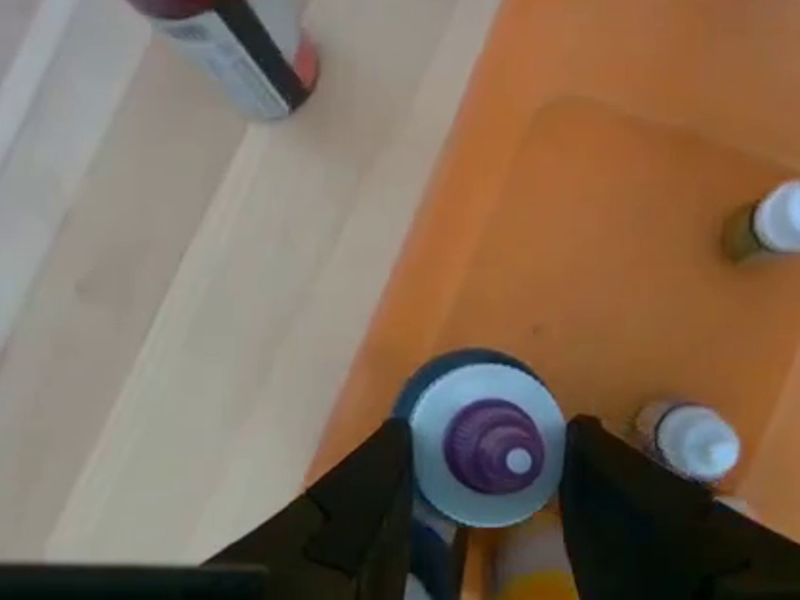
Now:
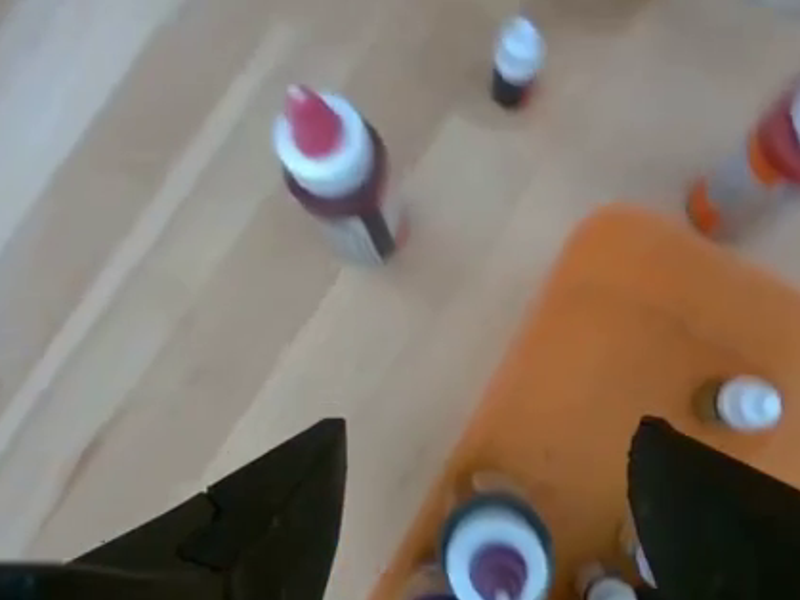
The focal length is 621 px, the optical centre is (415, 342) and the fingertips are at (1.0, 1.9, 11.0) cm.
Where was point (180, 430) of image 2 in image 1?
[79, 356]
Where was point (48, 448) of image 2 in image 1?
out of view
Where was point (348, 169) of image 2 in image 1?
out of view
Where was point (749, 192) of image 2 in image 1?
out of view
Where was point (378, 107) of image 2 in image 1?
out of view
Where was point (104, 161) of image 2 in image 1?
out of view
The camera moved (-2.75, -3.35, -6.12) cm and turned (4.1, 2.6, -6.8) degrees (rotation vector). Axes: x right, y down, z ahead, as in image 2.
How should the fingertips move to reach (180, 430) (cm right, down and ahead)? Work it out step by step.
Match in image 1: (79, 356)
Lens distortion: small
Corrected for the turn = (79, 356) rotated by (-4.1, -2.6, 6.8) degrees = (39, 359)
Shift in x = 39 - 180 = -141 px
Pixels from centre = 39 - 415 = -376 px
Depth = (focal length · move right - pixels from centre · move ahead) / shift = (621 · (-2.75) - (-376) · (-6.12)) / (-141) = (-1707.75 - 2301.12) / (-141) = -4008.87 / (-141) = 28.4 cm
Right of the camera = (x - centre x) · depth / focal length = (180 - 415) · 28.4 / 621 = -10.7 cm
Down from the camera = (y - centre y) · depth / focal length = (430 - 342) · 28.4 / 621 = 4.0 cm
Offset = (right, down, depth) - fingertips = (-10.7, 4.0, 28.4) - (1.0, 1.9, 11.0) = (-11.7, 2.1, 17.4) cm
Between the fingers? no
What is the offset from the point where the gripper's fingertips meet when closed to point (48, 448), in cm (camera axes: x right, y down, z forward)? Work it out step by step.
Match in image 1: out of view, so can't triangulate
Depth by eye ≈ 28.3 cm
Right of the camera ≈ -16.9 cm
Down from the camera ≈ 4.9 cm
Offset = (right, down, depth) - fingertips = (-16.9, 4.9, 28.3) - (1.0, 1.9, 11.0) = (-17.9, 3.0, 17.3) cm
Between the fingers? no
